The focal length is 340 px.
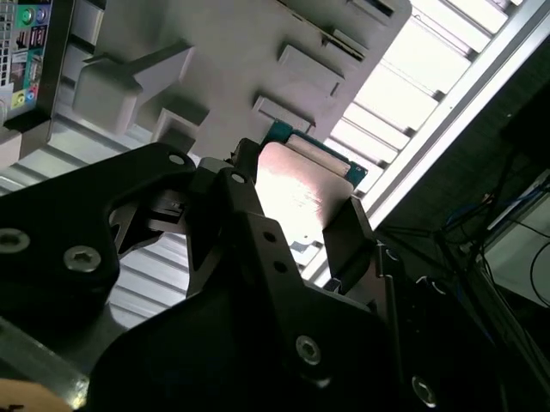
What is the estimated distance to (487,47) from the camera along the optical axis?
0.925ft

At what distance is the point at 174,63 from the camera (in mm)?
258

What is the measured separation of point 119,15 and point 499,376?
1.095 ft

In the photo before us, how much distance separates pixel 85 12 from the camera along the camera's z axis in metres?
0.28

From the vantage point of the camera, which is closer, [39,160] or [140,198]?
[140,198]

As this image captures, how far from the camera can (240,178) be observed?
0.368 feet

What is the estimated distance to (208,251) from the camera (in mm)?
101

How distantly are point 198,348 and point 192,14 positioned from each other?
0.28 m

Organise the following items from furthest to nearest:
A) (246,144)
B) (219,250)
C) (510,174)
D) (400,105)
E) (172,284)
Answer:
1. (510,174)
2. (172,284)
3. (400,105)
4. (246,144)
5. (219,250)

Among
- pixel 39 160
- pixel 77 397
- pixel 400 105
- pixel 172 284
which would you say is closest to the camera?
pixel 77 397

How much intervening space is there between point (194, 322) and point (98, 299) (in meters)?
0.02

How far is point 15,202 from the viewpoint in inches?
2.63

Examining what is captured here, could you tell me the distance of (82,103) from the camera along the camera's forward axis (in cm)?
17.6

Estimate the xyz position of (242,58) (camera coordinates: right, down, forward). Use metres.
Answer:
(-0.026, -0.125, 0.291)

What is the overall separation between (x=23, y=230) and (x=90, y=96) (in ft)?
0.45

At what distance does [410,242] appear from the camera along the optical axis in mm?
1353

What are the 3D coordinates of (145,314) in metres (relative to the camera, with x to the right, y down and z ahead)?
(-0.181, 0.156, 0.480)

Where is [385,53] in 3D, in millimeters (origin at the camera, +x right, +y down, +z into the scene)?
(93, -126, 283)

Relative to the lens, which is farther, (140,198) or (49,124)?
(49,124)

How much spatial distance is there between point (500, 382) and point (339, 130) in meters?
0.27

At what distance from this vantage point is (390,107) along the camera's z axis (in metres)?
0.31

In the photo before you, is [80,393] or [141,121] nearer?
[80,393]

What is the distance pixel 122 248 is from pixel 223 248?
1.18 inches
